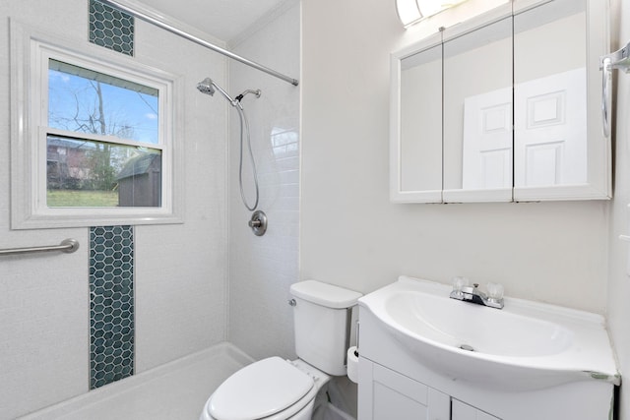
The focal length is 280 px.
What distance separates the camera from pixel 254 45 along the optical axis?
1979 millimetres

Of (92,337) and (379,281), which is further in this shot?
(92,337)

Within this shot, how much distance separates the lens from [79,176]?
5.33ft

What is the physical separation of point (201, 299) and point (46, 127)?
55.2 inches

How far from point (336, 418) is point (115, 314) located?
4.72 feet

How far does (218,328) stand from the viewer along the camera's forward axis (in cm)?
220

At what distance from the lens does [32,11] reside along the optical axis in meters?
1.44

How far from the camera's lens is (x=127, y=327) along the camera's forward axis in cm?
177

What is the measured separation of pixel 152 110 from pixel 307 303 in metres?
1.68

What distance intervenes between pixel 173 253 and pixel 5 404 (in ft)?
3.40

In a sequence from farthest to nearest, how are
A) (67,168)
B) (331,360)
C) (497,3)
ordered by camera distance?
(67,168)
(331,360)
(497,3)

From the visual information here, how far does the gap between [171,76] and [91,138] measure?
0.66m

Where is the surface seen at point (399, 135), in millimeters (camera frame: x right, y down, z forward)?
(357, -317, 1187)

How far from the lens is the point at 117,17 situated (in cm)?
171

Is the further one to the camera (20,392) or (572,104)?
(20,392)

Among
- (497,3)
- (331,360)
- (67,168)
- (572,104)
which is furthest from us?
(67,168)

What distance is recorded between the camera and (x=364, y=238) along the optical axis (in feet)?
4.48

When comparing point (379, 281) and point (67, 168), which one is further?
point (67, 168)

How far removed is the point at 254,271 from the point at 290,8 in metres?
1.72

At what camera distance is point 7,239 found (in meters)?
1.40

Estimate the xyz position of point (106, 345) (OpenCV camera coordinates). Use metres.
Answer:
(-1.27, 0.83, 1.70)

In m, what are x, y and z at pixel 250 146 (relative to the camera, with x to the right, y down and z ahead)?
(-0.45, -0.45, 1.96)

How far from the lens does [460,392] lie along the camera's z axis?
720 mm
